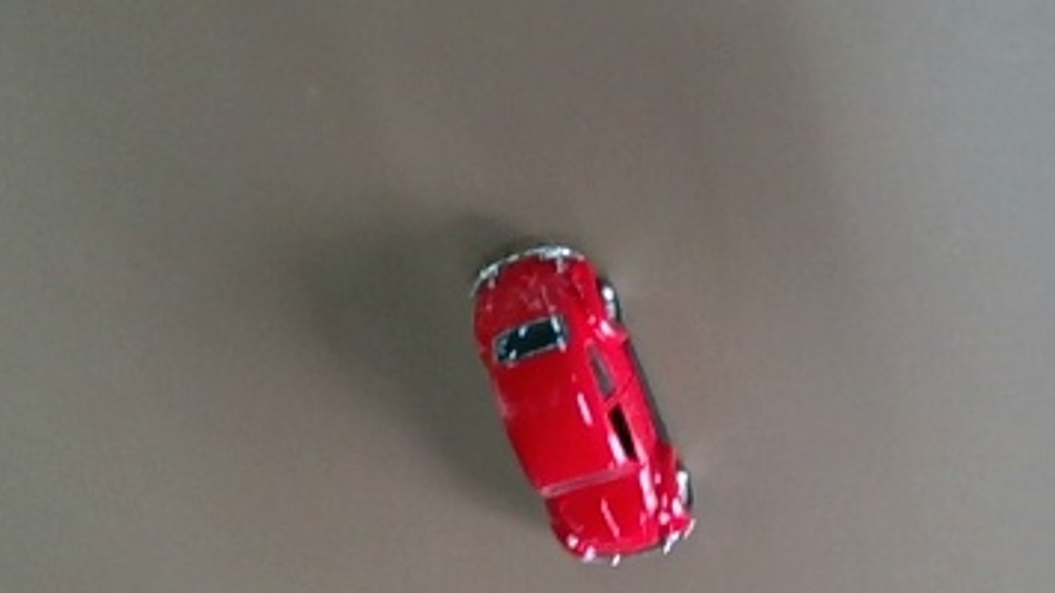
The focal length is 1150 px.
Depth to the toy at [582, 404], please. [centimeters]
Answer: about 35.0 centimeters
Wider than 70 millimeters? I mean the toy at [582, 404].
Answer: no
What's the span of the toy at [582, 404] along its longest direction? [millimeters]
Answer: about 106 millimeters
